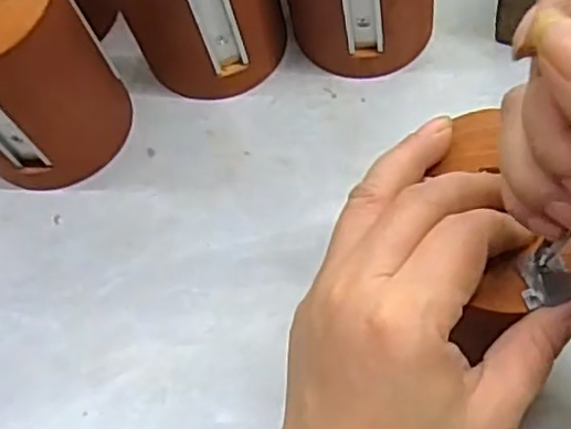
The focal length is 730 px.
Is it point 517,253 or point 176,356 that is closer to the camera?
point 517,253

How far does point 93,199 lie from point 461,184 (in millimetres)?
221

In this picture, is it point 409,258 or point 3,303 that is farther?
point 3,303

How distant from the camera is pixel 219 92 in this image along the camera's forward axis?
15.79 inches

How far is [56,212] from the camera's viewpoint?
39.0 centimetres

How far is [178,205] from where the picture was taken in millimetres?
381

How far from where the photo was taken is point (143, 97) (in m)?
0.419

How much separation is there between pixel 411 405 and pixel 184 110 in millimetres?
249

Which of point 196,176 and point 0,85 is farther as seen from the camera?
point 196,176

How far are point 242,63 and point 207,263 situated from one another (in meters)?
0.107

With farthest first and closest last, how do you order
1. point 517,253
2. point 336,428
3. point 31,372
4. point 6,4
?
point 31,372 > point 6,4 > point 517,253 > point 336,428

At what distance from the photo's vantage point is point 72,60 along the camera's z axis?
34.8 cm

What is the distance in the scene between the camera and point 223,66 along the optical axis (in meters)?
0.388

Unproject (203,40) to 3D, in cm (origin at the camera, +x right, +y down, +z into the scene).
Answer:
(-4.0, -8.7, 37.2)

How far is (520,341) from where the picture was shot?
224mm

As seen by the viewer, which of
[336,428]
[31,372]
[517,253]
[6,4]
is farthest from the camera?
[31,372]

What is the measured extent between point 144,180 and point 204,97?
56 mm

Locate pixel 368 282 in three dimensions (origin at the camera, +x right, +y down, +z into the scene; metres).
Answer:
(0.025, 0.020, 0.216)

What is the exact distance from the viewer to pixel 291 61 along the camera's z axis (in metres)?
0.414

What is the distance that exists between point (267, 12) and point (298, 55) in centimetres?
4.2

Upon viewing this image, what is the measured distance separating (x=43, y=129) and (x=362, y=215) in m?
0.185

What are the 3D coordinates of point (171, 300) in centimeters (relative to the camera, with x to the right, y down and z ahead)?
(-5.3, 4.1, 36.0)

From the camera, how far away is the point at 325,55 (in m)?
0.393
